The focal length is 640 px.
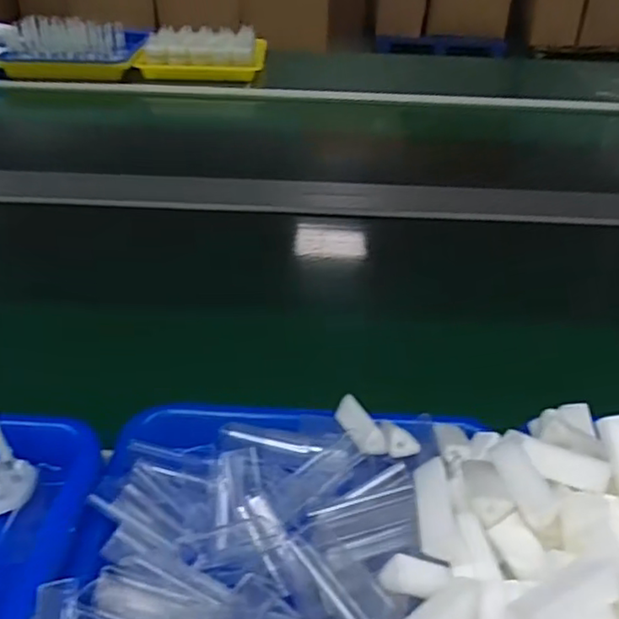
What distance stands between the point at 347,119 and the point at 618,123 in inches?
25.94

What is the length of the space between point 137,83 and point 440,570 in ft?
3.86

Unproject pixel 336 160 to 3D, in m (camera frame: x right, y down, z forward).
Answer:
(0.070, -0.393, 1.684)

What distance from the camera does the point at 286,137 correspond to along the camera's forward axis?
152.4 centimetres

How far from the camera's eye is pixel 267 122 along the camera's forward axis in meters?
1.46

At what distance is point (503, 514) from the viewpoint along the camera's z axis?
30.7 centimetres

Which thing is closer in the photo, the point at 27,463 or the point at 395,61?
the point at 27,463

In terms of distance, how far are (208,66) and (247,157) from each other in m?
0.30

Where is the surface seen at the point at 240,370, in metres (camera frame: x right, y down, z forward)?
(-0.077, 0.068, 0.711)

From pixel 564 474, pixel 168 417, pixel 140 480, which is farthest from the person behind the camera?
pixel 168 417

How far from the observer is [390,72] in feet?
5.63

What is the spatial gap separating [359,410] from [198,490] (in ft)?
0.36

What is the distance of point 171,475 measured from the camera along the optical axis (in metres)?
0.37

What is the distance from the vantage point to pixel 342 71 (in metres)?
1.73

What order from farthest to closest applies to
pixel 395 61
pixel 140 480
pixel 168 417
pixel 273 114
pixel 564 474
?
pixel 395 61
pixel 273 114
pixel 168 417
pixel 140 480
pixel 564 474

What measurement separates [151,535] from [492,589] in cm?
17.7

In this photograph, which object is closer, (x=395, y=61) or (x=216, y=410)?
(x=216, y=410)

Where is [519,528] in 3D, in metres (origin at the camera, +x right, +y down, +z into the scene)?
(0.101, 0.105, 0.308)

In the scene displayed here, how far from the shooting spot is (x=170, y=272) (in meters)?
0.66

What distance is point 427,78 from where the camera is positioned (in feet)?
5.60

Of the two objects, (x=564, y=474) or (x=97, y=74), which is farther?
(x=97, y=74)

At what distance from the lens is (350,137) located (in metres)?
1.68

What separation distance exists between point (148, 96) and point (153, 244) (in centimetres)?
77.8
